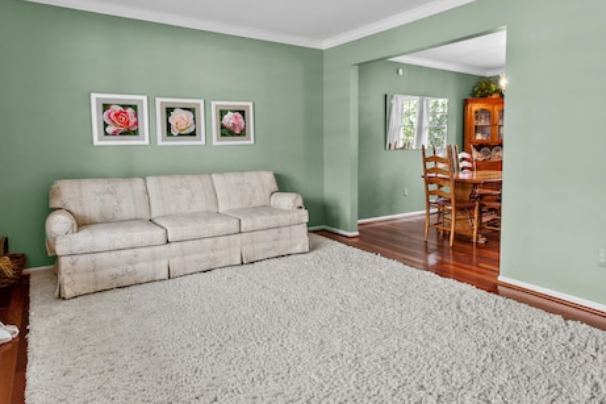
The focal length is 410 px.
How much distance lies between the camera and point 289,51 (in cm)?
522

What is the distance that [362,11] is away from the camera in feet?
13.5

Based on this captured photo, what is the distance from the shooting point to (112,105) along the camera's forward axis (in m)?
4.21

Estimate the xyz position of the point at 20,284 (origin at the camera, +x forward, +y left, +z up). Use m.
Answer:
(3.78, 2.40, -0.69)

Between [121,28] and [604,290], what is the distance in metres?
4.80

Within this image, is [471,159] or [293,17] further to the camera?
[471,159]

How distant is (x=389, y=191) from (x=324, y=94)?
6.30ft

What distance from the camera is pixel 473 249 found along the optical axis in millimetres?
4609

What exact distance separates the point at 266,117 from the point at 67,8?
2.27 meters

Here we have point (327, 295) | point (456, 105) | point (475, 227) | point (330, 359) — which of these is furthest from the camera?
point (456, 105)

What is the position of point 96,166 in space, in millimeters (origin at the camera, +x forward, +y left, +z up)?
(4227, 2029, 365)

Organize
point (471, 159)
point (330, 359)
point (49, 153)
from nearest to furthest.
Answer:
point (330, 359), point (49, 153), point (471, 159)

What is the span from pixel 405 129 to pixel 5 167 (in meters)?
5.10

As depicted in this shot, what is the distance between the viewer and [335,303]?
10.2ft

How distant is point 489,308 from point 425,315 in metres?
0.49

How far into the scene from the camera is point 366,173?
6174 mm

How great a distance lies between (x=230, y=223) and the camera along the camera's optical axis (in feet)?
13.2

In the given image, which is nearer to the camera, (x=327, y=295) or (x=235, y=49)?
(x=327, y=295)

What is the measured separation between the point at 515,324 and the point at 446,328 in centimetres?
47

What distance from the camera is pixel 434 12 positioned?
12.6 ft

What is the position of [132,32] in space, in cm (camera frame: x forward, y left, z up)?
(421, 173, 173)

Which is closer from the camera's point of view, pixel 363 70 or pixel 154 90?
pixel 154 90

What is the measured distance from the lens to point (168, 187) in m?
4.33
